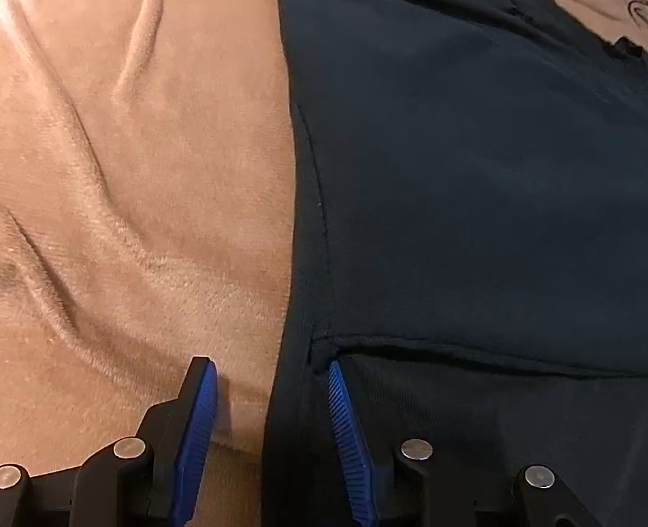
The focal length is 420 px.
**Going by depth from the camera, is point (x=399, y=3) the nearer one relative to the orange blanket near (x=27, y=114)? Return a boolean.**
False

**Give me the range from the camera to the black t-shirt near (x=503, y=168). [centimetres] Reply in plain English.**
About 17.9 cm from the camera.

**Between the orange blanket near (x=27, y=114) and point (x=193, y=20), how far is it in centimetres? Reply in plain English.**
Estimated: 10.1 cm.

